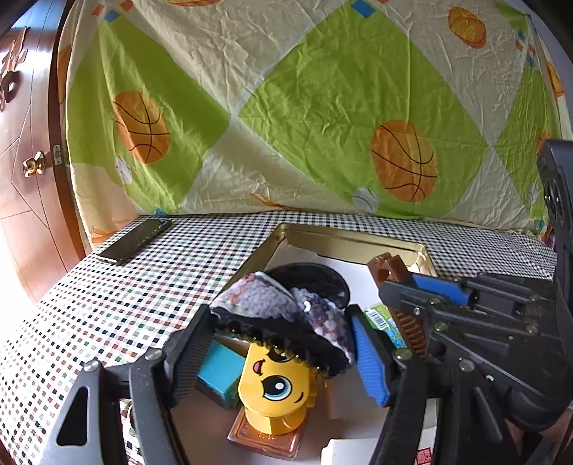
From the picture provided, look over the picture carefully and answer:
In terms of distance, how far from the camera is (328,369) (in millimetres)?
92

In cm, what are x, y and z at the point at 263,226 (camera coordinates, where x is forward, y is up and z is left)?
(41.7, 1.1, 4.2)

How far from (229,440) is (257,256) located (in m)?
0.19

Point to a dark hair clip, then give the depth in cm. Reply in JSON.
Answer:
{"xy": [278, 308], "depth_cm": 9.7}

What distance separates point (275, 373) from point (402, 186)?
0.41 metres

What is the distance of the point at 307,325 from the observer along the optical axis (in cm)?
9.4

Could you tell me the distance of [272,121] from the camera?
368mm

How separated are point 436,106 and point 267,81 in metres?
0.32

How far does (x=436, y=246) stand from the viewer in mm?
360

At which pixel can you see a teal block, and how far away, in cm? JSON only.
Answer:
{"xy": [217, 372], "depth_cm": 12.1}

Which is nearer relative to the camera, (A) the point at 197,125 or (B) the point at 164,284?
(B) the point at 164,284

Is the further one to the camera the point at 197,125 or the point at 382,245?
the point at 197,125

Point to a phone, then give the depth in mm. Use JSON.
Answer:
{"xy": [134, 242], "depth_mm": 342}

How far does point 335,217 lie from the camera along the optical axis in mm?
449

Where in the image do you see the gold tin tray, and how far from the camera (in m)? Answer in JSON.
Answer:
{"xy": [346, 236], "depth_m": 0.293}

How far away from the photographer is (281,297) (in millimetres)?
99

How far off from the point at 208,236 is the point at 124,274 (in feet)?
0.52

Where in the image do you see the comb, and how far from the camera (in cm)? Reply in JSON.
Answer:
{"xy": [386, 264], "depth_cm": 15.1}

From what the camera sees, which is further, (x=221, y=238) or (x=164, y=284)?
(x=221, y=238)

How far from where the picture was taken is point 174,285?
260mm

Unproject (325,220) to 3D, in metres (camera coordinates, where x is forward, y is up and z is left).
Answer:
(0.435, 0.022, -0.074)

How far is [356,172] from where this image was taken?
40.4 cm
